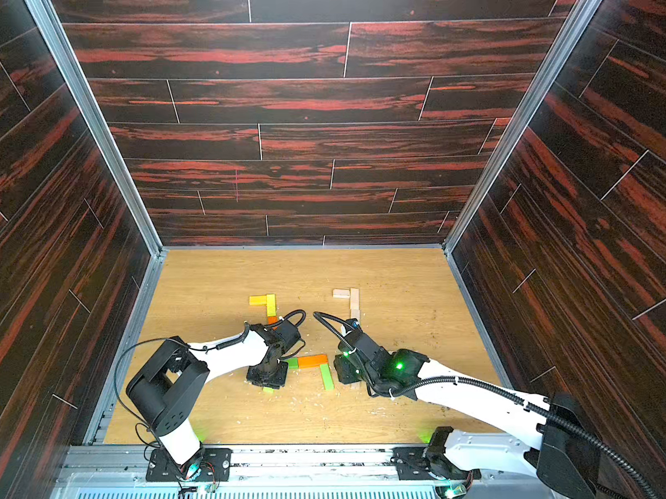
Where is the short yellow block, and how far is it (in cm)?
(254, 301), 104.0 cm
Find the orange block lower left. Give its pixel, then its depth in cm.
(316, 360), 90.2 cm
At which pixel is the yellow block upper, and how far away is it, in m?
(270, 312), 1.018 m
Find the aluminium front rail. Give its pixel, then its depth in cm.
(96, 471), 74.1 cm
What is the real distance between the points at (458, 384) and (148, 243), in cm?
112.8
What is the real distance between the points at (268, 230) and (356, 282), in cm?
38.8
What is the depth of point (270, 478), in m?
0.733
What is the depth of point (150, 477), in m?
0.732
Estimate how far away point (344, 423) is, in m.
0.813
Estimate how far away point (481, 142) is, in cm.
92.2
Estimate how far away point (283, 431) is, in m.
0.801
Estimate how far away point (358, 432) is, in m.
0.803
